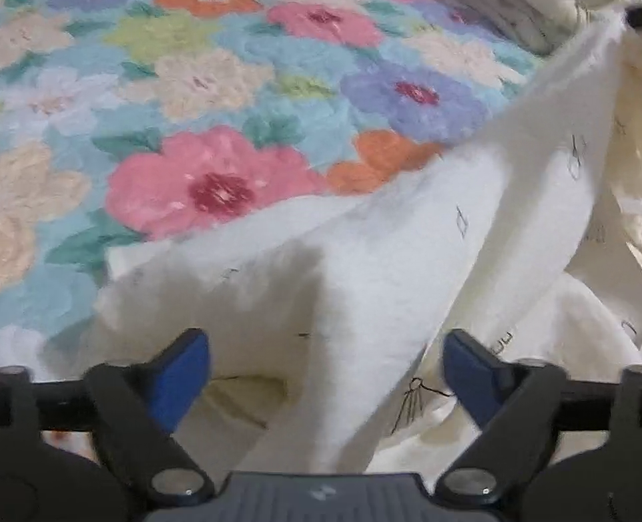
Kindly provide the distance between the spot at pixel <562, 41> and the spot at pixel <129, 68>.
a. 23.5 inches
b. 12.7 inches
a. 23.5 inches
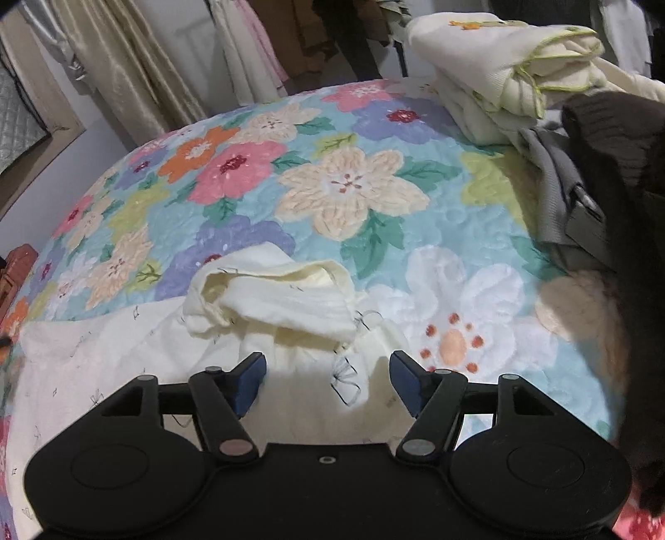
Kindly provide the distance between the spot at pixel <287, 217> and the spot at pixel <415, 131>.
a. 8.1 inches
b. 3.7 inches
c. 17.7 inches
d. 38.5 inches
a. 8.1 inches
